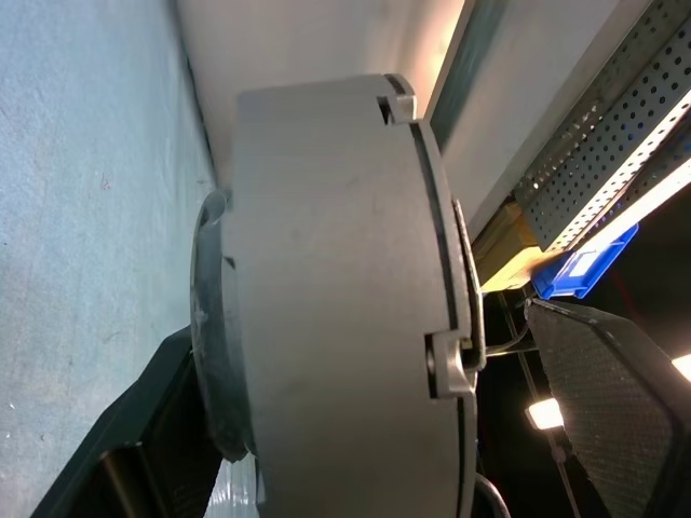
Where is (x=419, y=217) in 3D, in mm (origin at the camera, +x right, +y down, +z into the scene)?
(11, -7, 65)

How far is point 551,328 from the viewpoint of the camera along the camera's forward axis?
9.4 cm

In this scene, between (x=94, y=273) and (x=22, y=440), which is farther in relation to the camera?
(x=94, y=273)

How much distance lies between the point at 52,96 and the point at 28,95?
0.082ft

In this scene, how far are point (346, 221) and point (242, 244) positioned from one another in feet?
0.053

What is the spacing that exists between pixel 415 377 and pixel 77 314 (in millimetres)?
205

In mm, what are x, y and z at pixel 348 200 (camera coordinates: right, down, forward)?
(0, -10, 66)

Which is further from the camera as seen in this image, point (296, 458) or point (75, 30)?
point (75, 30)

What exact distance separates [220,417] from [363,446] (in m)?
0.025

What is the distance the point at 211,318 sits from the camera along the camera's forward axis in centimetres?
7.0

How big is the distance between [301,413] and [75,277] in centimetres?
19.7

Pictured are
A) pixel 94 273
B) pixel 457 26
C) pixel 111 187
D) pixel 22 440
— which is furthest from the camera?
pixel 457 26

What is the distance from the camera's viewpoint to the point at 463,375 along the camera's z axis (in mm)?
64

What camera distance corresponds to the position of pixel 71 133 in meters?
0.224

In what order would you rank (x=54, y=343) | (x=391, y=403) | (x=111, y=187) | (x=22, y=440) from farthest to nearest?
(x=111, y=187), (x=54, y=343), (x=22, y=440), (x=391, y=403)

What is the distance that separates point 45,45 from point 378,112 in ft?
0.722

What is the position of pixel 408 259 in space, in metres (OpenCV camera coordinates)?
(0.009, -0.001, 0.064)

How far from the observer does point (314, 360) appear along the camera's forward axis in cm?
6.2

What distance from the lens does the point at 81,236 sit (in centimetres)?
22.3

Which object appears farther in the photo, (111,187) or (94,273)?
(111,187)

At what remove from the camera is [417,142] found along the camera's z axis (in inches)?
2.81

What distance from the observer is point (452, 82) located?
0.664m

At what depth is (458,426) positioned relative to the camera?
2.53 inches
